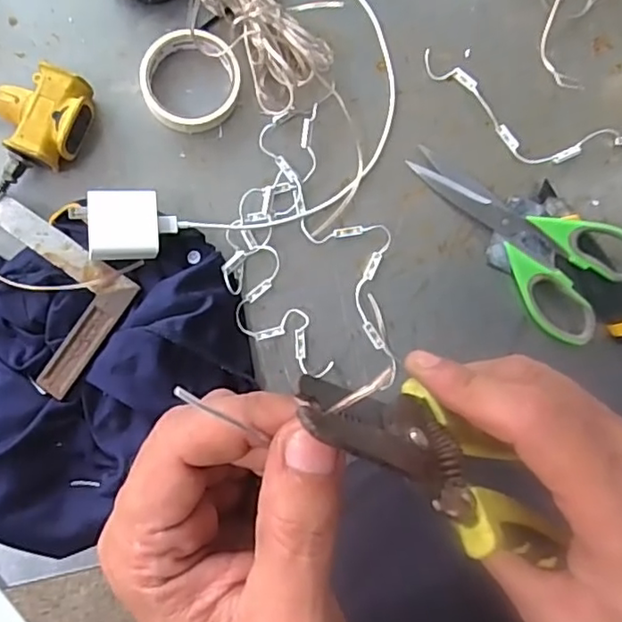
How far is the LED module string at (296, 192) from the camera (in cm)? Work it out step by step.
Endpoints: (294, 116), (305, 373)
True size ≈ 23.2 cm
Size in pixels = √((305 - 294)² + (373 - 116)²) = 257 px
Focal length ≈ 610 px
Distance from the camera = focal length × true size / size in pixels = 610 × 23.2 / 257 = 55.1 cm
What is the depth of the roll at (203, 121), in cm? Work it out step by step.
Endpoints: (188, 28), (188, 133)
True size ≈ 9.6 cm
Size in pixels = 133 - 28 = 105 px
Distance from the camera = focal length × true size / size in pixels = 610 × 9.6 / 105 = 55.8 cm
